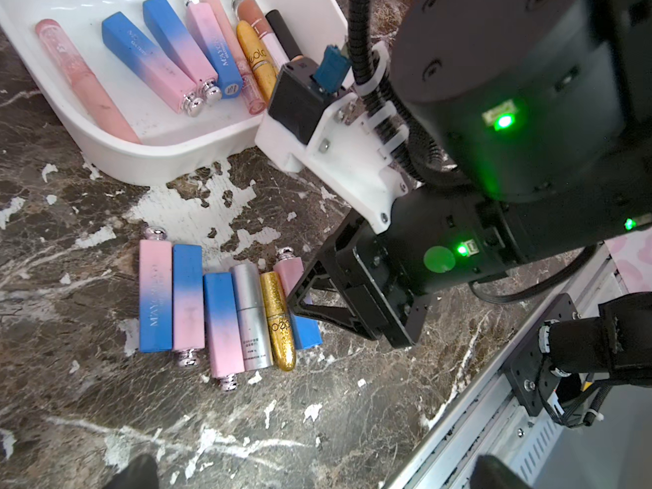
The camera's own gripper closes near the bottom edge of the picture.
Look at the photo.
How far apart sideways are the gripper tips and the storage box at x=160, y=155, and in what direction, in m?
0.089 metres left

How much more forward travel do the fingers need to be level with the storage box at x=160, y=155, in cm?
14.1 centimetres

